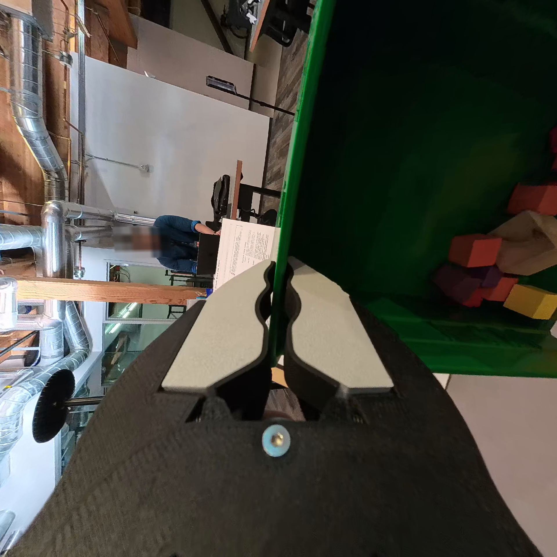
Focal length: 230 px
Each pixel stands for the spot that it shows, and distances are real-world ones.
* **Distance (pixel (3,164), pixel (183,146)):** 7 ft.
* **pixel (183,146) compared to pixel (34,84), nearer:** Pixel (34,84).
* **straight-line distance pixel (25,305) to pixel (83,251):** 4 ft.
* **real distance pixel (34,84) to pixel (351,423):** 12 ft.
